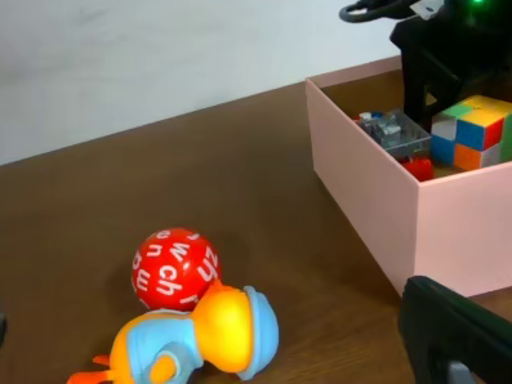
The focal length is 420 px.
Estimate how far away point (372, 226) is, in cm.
30.6
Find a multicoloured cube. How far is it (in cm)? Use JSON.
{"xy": [475, 132], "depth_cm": 33.5}
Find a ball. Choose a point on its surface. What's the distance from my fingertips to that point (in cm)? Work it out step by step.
Where the fingertips would meet: pixel (201, 301), depth ~ 9.5 cm
Ball: pixel (176, 268), depth ~ 28.7 cm
Forward = object depth - fingertip depth = 28.7 - 9.5 = 19.2 cm
Right of the fingertips ~ -1.9 cm
Down from the fingertips ~ 4.5 cm
Distance = sqrt(forward**2 + right**2 + down**2) = sqrt(19.2**2 + (-1.9)**2 + 4.5**2) = 19.8 cm
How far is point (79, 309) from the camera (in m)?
0.342
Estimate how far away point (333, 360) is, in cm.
25.7
